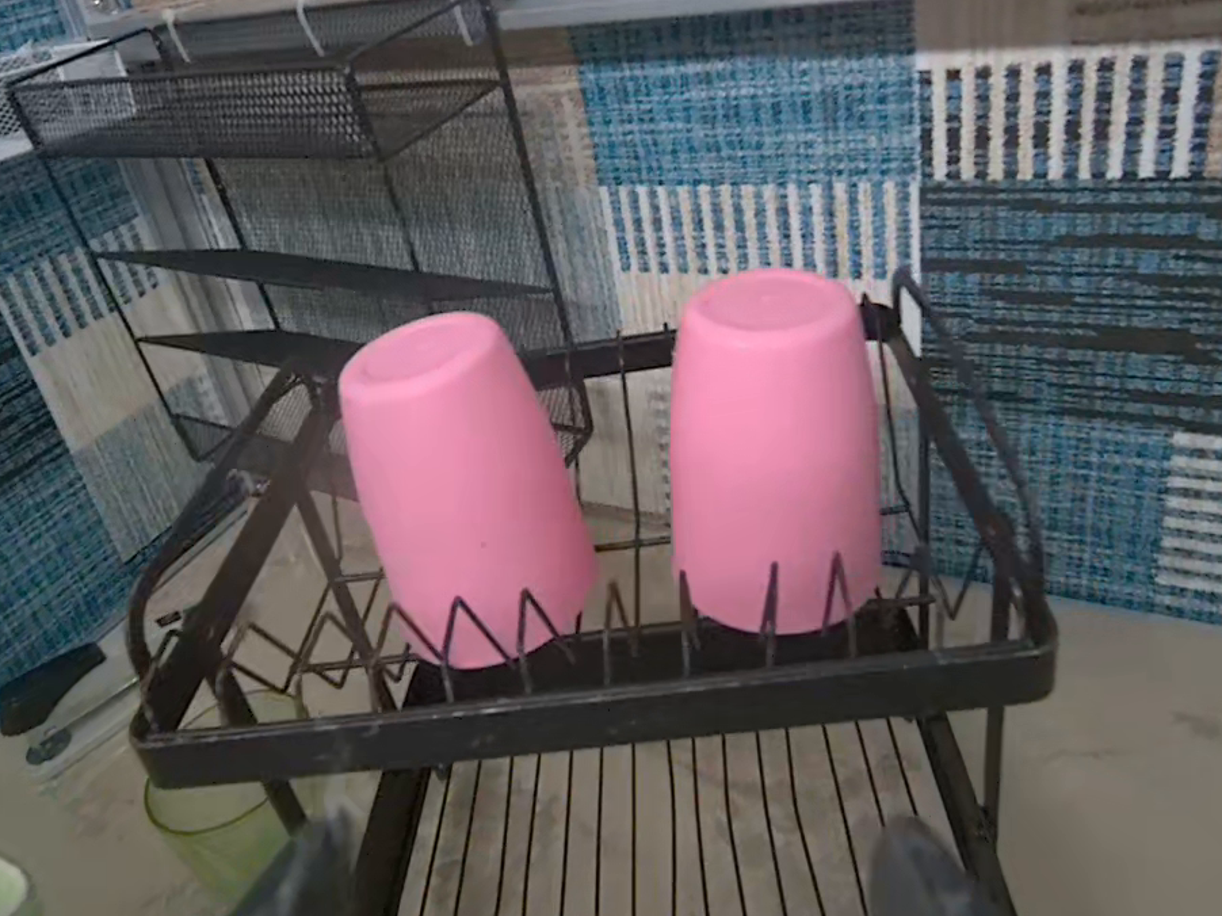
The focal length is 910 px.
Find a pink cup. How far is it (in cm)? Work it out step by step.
Position in the image: (469, 503)
Edges: (367, 522), (563, 457)
Apparent span = sqrt((563 - 367)**2 + (522 - 457)**2) = 206 px
True span ~ 7.3 cm
Depth = focal length * true span / apparent span = 910 * 7.3 / 206 = 32.2 cm
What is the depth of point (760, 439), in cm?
30.2
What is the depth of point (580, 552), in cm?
34.7
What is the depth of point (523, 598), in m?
0.32
